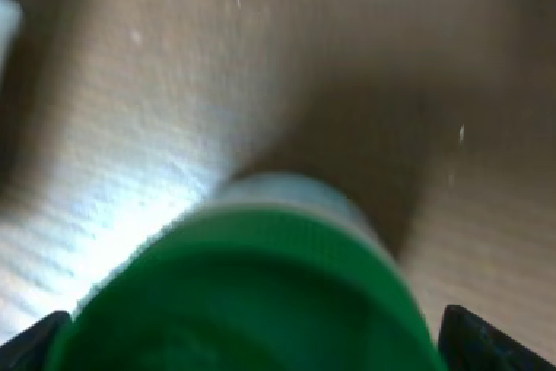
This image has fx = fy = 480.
Please give the horizontal and the vertical move that line up the jaws with the green-lidded container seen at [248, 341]. In mm, please. No need to be exact. Return JSON. Count right and down as positive.
=> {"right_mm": 0, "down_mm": -20}
Say the depth of the green-lidded container. In mm, please. No need to be exact. Return JSON.
=> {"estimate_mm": 70}
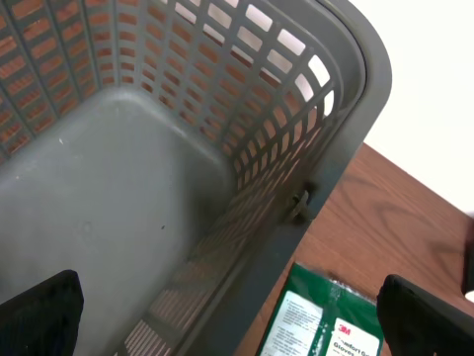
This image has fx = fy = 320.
Say the depth of the grey plastic lattice basket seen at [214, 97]. In mm, please. No need to be exact. Return JSON.
=> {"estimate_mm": 387}
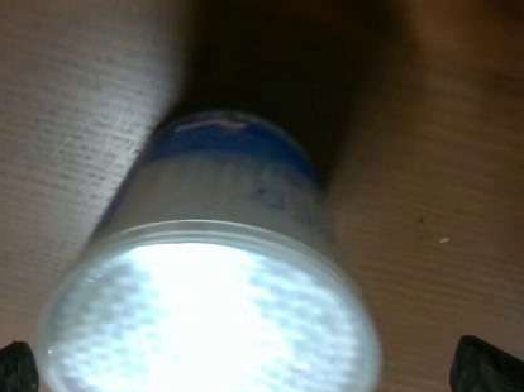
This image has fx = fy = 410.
Say the depth of the dimpled round white cap. In mm, please. No need to be exact. Return JSON.
=> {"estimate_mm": 93}
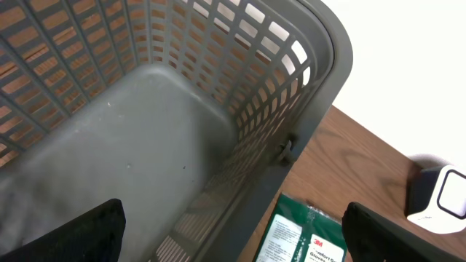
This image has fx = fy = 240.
Say the depth of the grey plastic lattice basket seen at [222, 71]. In mm, please. No need to be exact. Return JSON.
=> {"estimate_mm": 387}
